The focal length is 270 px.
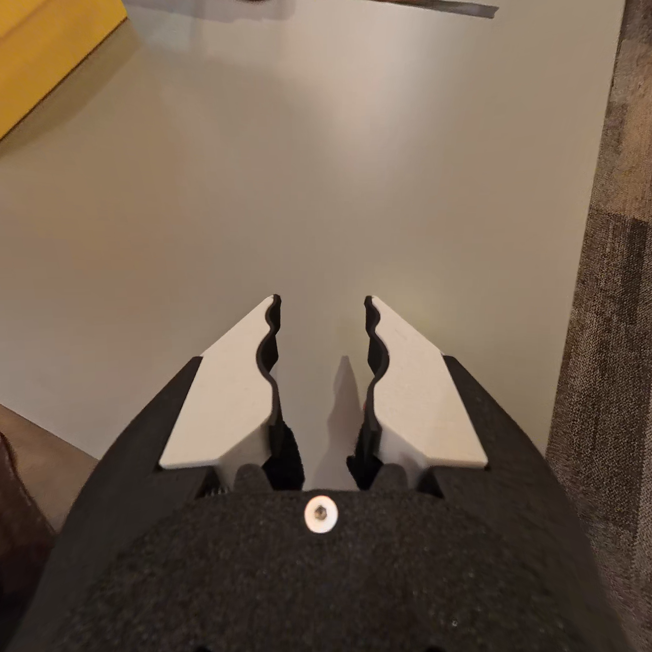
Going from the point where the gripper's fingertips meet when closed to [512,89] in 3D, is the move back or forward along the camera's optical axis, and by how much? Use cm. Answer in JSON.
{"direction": "forward", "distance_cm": 13.1}

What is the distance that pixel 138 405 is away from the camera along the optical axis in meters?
0.20

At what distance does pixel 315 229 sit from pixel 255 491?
0.728ft

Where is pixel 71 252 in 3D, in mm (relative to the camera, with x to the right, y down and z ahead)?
(-232, -67, 250)

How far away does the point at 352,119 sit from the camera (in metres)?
0.28

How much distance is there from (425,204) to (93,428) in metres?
0.32

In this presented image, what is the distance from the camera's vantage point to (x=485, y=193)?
244mm

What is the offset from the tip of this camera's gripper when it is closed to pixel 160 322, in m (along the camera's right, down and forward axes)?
(-0.134, 0.013, 0.070)

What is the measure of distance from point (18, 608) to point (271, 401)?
0.37 meters

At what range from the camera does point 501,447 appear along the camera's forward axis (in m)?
0.07

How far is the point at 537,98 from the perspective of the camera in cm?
27.7

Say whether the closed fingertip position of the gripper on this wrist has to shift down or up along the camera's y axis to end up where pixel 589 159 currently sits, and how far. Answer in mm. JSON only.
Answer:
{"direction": "up", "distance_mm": 136}

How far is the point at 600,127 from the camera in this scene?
0.26 meters

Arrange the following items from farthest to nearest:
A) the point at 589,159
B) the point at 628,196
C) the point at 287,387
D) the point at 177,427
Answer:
the point at 628,196, the point at 589,159, the point at 287,387, the point at 177,427

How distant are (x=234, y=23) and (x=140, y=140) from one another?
21.4 centimetres

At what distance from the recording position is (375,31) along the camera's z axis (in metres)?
0.33

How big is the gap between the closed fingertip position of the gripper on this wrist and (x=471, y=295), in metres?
0.13

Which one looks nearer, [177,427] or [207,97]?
[177,427]

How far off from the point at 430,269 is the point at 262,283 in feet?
0.46

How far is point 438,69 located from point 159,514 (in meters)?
0.43

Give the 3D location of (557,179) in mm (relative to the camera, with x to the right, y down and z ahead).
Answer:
(207, -131, 244)

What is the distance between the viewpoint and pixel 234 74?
0.32 m

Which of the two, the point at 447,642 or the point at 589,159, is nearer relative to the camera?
the point at 447,642

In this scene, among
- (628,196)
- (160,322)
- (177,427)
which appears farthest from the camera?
(628,196)

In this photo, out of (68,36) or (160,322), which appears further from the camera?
(68,36)

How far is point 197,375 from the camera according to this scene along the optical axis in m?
0.09

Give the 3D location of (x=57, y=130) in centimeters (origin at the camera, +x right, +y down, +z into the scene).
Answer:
(-29.9, -21.8, 30.5)
